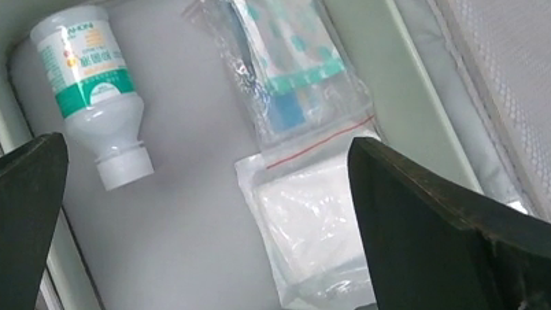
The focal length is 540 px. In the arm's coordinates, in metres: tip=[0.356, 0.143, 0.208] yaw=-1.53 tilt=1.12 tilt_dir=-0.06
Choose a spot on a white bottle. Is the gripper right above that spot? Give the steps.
White bottle: at (100, 103)
Where the gripper would land: (148, 183)
Gap right in the picture: about -0.030 m
Gap up in the picture: about 0.039 m
Picture right, in the arm's axes = (cos(yaw), sin(yaw)) = (cos(-1.53), sin(-1.53)) = (0.041, -0.999)
Picture up, in the arm's axes = (-sin(yaw), cos(yaw)) = (0.999, 0.041)
Move = gap right * picture right + gap up * picture up = -0.030 * (0.041, -0.999) + 0.039 * (0.999, 0.041) = (0.038, 0.032) m
New position = tip + move = (0.356, 0.143) + (0.038, 0.032) = (0.394, 0.175) m
Distance to move = sqrt(0.038^2 + 0.032^2) = 0.050 m
Lined up (within 0.02 m)? 0.050 >= 0.02, so no
